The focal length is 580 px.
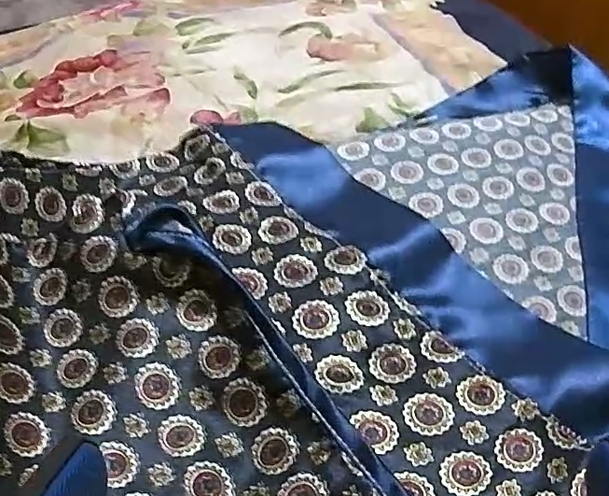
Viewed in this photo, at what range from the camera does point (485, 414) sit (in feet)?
0.553

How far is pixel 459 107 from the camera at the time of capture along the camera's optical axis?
32.3 cm

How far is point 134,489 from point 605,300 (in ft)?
0.600

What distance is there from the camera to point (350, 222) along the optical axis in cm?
23.0

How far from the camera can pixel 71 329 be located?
0.614 ft

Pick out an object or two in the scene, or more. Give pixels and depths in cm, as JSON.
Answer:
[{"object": "bed", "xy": [191, 68], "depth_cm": 88.6}, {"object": "blue satin collar", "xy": [452, 264], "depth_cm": 21.5}]

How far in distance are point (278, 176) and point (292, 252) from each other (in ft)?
0.153

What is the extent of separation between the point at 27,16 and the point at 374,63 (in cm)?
128.5

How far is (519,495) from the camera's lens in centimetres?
14.8

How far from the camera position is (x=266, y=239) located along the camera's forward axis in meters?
0.222

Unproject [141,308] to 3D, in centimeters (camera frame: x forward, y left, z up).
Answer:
(19.2, 5.6, -2.0)

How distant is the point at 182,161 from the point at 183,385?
0.403ft

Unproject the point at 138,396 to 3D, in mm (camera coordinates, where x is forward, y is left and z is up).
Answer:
(171, 52, -45)

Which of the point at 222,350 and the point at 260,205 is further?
the point at 260,205

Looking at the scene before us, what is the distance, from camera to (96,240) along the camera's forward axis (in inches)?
7.94

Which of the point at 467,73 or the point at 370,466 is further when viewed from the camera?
the point at 467,73

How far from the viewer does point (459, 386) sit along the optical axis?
0.177 m

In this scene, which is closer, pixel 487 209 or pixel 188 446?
pixel 188 446
